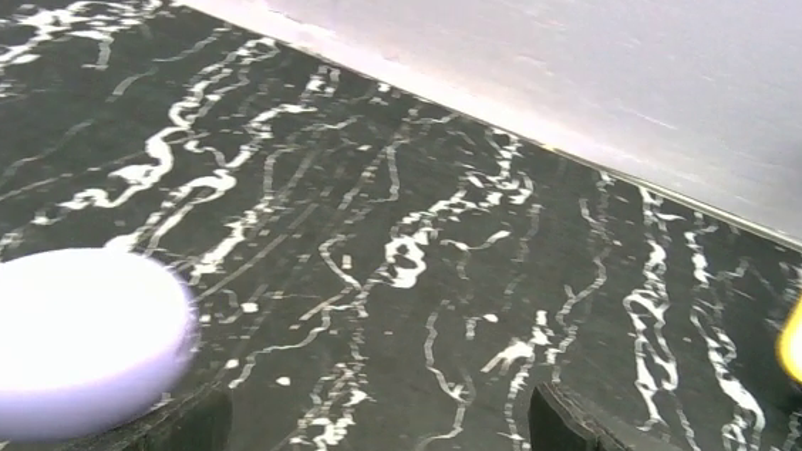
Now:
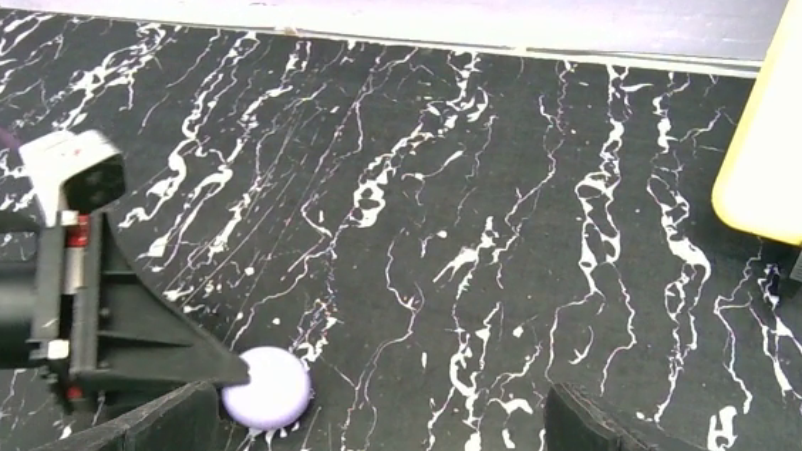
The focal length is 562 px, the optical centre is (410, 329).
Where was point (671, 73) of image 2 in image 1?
[699, 213]
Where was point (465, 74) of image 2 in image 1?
[507, 155]
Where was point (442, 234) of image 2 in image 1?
[491, 317]
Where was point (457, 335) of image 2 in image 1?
[513, 442]
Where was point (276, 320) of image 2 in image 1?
[283, 380]
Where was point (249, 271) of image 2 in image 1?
[249, 307]
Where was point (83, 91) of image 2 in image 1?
[34, 29]
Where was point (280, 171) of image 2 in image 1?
[296, 196]
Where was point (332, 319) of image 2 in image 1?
[359, 393]
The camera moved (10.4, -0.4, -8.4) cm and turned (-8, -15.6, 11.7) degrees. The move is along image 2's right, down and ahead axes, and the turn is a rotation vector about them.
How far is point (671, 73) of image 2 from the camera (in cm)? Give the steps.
Same point in image 1: (699, 213)
Lens distortion: small
Without the rotation = (699, 213) rotated by (8, 15.6, -11.7) degrees = (904, 3)
Parallax in x = 904 - 671 = 233 px
Pixels from centre = 904 - 410 = 494 px
Depth = (focal length * move right - pixels from centre * move ahead) / parallax = (562 * 10.4 - 494 * (-8.4)) / 233 = (5844.8 - (-4149.6)) / 233 = 9994.4 / 233 = 42.9 cm
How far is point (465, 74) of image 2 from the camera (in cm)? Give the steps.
Same point in image 1: (507, 155)
Lens distortion: small
Without the rotation = (507, 155) rotated by (8, 15.6, -11.7) degrees = (634, 10)
Parallax in x = 634 - 465 = 169 px
Pixels from centre = 634 - 410 = 224 px
Depth = (focal length * move right - pixels from centre * move ahead) / parallax = (562 * 10.4 - 224 * (-8.4)) / 169 = (5844.8 - (-1881.6)) / 169 = 7726.4 / 169 = 45.7 cm
